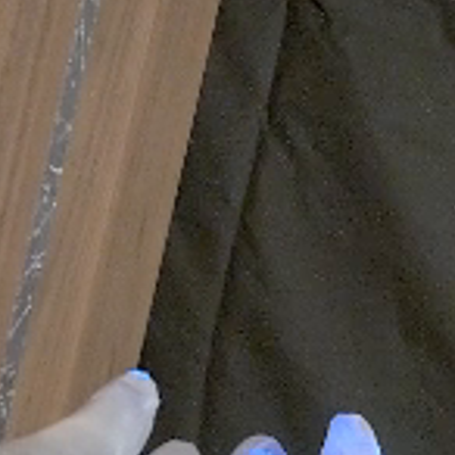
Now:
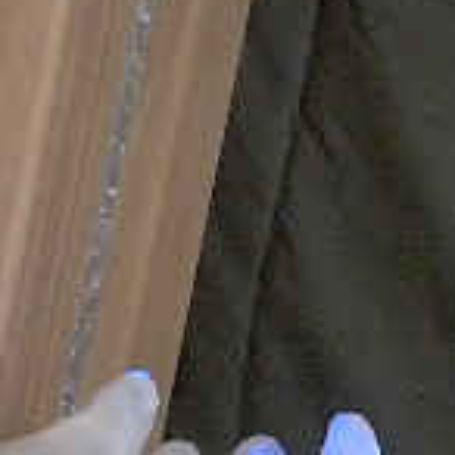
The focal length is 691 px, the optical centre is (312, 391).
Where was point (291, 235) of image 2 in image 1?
[256, 237]
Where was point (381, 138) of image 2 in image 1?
[348, 144]
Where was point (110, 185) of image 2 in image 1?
[55, 163]
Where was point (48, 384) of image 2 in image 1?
out of view
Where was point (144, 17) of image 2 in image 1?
out of view
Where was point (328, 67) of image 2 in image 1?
[296, 71]
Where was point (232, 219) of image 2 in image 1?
[196, 220]
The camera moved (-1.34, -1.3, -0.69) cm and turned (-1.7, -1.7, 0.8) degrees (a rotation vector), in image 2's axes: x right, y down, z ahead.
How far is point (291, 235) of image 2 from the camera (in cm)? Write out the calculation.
In image 1: (256, 237)
Lens distortion: small, but non-square pixels can throw off triangulation
Depth ≈ 55.3 cm
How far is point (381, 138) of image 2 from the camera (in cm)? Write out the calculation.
In image 1: (348, 144)
Lens distortion: small, but non-square pixels can throw off triangulation
Depth ≈ 55.6 cm
